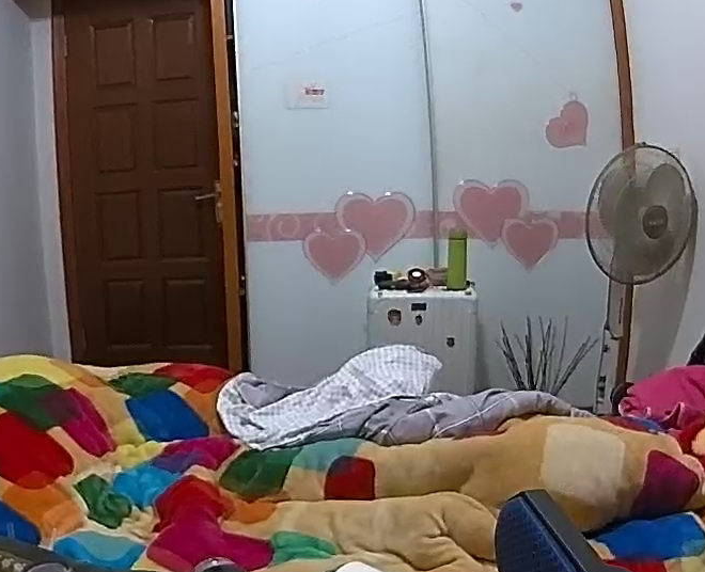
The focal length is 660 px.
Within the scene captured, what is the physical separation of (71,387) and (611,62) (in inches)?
83.99

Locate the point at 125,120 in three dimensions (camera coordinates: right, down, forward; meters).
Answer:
(-0.999, -0.761, 2.789)

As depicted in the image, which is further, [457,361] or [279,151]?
[279,151]

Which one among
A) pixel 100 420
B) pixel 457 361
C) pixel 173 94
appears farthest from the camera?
pixel 173 94

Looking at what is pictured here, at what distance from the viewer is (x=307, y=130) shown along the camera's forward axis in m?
2.267

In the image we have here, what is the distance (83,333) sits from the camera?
2928 mm

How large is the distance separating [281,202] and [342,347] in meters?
0.557

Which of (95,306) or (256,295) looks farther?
(95,306)

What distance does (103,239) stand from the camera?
286.7 centimetres

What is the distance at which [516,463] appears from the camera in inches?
33.49

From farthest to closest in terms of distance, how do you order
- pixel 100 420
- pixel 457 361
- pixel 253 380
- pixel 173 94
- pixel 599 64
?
pixel 173 94, pixel 599 64, pixel 457 361, pixel 253 380, pixel 100 420

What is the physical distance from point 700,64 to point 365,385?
56.50 inches

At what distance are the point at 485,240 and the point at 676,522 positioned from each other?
5.268 ft

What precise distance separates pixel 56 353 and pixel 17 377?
2.028 metres

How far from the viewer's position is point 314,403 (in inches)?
49.51

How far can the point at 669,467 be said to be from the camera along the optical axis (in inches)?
32.73

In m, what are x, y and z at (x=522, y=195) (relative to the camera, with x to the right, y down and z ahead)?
(0.616, -0.319, 2.299)

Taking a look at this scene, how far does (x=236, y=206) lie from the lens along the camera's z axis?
2.268 m

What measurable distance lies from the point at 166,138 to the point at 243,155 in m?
0.719

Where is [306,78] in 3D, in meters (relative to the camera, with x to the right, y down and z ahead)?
(-0.144, -0.726, 2.237)

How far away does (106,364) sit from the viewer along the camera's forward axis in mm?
2952

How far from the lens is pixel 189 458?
1038 mm

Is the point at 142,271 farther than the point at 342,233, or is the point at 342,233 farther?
the point at 142,271
